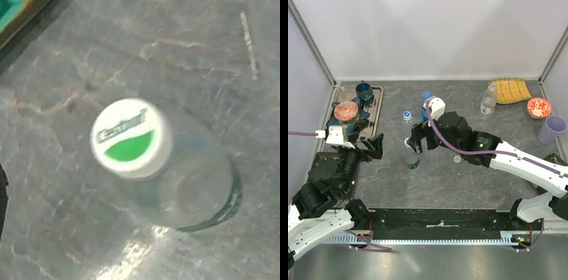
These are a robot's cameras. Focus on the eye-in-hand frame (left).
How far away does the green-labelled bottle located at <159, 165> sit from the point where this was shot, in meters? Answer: The camera is 0.21m from the green-labelled bottle located at <159, 165>.
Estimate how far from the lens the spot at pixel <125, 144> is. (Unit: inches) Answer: Roughly 8in.
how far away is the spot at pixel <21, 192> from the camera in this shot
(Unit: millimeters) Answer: Looks like 465mm.
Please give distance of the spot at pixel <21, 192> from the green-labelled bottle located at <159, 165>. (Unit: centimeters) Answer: That's roughly 29cm.
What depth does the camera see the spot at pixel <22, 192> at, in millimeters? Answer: Roughly 464mm from the viewpoint.
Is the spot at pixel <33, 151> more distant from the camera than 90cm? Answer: nope
